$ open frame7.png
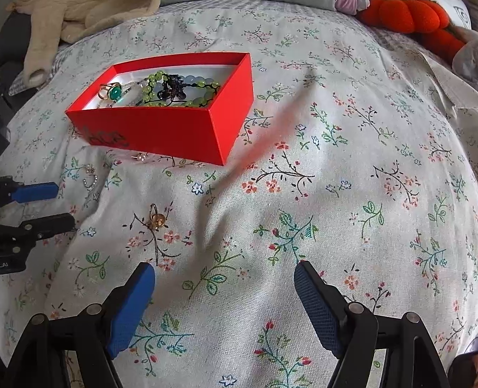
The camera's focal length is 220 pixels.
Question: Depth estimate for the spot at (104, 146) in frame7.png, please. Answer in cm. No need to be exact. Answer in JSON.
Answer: {"estimate_cm": 20}

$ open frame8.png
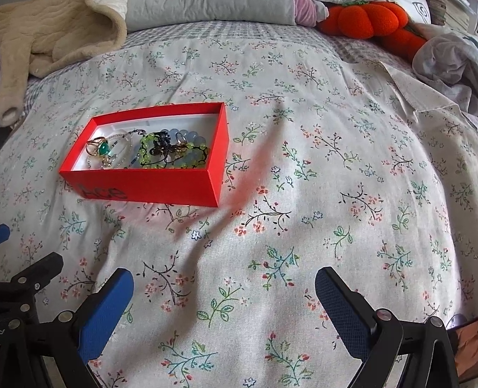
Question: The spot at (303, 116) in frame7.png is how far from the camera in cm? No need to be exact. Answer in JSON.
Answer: {"estimate_cm": 19}

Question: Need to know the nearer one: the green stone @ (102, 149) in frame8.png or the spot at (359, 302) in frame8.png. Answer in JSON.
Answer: {"estimate": "spot at (359, 302) in frame8.png"}

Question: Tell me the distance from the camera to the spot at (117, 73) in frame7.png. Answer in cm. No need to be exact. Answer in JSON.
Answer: {"estimate_cm": 22}

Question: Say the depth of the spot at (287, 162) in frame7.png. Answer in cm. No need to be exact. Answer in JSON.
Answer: {"estimate_cm": 17}

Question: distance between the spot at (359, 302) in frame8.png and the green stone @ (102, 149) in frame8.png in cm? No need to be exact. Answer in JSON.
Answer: {"estimate_cm": 26}

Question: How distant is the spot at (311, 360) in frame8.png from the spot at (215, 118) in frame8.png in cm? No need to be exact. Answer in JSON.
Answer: {"estimate_cm": 24}

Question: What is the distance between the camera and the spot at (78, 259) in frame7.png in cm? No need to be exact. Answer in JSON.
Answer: {"estimate_cm": 12}

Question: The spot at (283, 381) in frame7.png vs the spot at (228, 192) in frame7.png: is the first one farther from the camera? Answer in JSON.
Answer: {"estimate": false}

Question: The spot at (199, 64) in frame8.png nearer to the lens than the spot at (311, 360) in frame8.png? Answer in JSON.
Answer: {"estimate": false}

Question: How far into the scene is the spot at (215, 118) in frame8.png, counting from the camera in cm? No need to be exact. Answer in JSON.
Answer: {"estimate_cm": 21}

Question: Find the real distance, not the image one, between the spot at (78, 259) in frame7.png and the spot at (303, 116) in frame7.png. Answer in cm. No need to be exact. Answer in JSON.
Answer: {"estimate_cm": 22}

